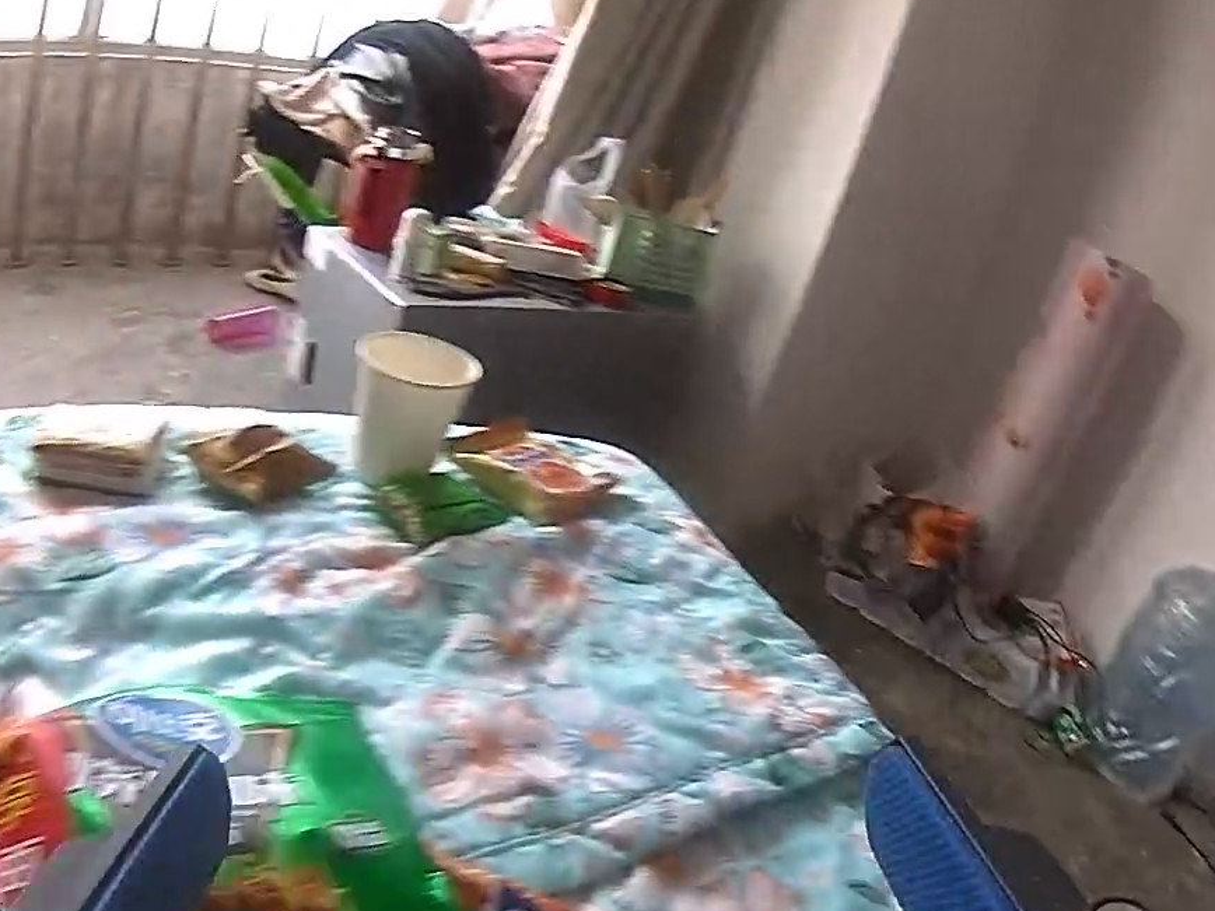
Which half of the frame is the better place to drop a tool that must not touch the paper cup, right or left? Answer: right
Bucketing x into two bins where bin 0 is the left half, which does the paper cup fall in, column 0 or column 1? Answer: column 0
